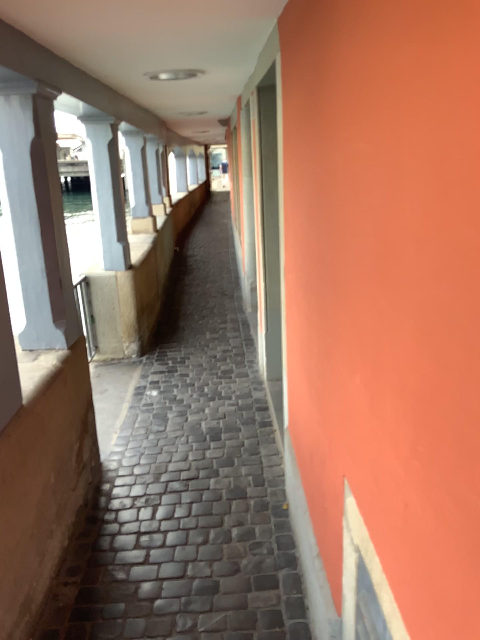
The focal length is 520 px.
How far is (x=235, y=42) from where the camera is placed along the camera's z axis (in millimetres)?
2215

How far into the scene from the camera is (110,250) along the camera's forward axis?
420cm

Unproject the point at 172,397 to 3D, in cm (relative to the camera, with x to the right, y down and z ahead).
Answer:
(-47, 59, 368)

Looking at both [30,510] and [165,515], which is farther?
[165,515]

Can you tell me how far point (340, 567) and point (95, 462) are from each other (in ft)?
5.94

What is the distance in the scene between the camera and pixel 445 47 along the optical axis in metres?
0.59

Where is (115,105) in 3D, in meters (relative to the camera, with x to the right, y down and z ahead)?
(-0.80, -1.34, 3.38)

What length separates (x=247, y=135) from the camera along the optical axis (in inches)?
135

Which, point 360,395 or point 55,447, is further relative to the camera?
point 55,447

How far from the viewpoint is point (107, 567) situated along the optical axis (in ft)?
6.95

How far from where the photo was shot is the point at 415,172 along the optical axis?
70 cm

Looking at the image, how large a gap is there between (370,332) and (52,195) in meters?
1.87

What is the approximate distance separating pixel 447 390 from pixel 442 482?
0.42 feet

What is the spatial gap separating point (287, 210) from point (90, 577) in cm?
163

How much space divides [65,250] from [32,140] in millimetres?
508

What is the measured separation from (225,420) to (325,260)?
218cm

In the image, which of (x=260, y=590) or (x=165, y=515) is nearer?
(x=260, y=590)

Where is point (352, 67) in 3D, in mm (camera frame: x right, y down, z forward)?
(214, -462, 987)

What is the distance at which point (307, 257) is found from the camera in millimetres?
1615

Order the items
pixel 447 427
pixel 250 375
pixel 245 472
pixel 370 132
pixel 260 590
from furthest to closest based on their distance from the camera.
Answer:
pixel 250 375 → pixel 245 472 → pixel 260 590 → pixel 370 132 → pixel 447 427

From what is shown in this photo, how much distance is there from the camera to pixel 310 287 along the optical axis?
1.58 metres

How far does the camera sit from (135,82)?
119 inches

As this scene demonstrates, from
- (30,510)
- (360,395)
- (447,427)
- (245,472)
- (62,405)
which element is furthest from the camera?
(245,472)
